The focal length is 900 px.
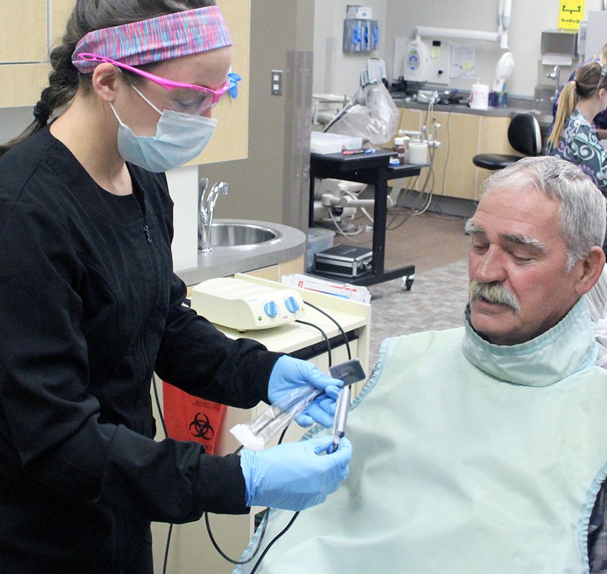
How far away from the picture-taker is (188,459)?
3.65ft

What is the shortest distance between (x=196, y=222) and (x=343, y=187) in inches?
122

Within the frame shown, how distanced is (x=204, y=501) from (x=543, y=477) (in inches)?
22.6

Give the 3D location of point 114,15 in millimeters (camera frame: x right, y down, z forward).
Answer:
(-245, -351, 1162)

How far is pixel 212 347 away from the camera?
145cm

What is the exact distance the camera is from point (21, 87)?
207 cm

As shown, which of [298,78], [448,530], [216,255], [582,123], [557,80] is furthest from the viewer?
[557,80]

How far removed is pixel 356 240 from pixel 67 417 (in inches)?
199

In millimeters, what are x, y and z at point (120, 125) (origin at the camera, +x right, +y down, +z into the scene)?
(-241, -212, 1182)

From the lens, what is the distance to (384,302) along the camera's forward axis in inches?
189

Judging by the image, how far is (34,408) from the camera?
1058mm

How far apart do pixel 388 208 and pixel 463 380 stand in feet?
17.9

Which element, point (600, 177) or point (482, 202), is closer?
point (482, 202)

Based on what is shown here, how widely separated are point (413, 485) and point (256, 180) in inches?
144

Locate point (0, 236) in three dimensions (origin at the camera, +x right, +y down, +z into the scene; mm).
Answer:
(-352, -58, 1042)

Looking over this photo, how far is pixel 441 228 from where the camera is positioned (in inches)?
261

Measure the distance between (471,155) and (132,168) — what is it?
5.63 metres

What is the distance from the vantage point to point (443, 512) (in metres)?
1.45

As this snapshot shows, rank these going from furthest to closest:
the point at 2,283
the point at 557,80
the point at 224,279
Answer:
the point at 557,80, the point at 224,279, the point at 2,283

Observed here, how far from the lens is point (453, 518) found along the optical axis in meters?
1.43

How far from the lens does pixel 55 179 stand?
113 centimetres

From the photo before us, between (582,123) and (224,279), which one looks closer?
(224,279)

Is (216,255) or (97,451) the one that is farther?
(216,255)
